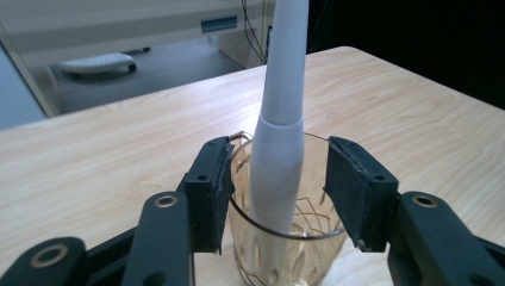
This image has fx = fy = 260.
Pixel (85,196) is 0.0 cm above the table.
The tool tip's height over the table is 12.7 cm.
